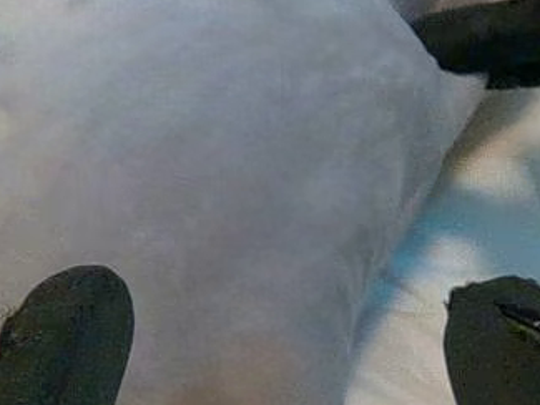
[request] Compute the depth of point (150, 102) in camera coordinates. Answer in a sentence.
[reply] I'd say 21.0 centimetres.
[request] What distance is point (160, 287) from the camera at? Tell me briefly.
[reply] Maybe 19.0 centimetres.
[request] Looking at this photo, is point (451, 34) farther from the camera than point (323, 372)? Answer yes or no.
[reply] yes
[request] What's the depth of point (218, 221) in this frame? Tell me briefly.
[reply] About 19.8 centimetres.
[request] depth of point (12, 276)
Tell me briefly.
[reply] 19.7 centimetres, roughly.
